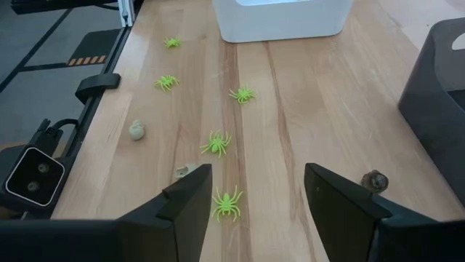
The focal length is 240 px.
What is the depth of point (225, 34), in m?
0.346
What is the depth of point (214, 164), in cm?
23.3
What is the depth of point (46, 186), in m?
0.215
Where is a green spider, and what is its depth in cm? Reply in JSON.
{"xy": [227, 204], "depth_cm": 20.6}
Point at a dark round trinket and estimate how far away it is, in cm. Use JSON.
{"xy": [375, 180], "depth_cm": 18.9}
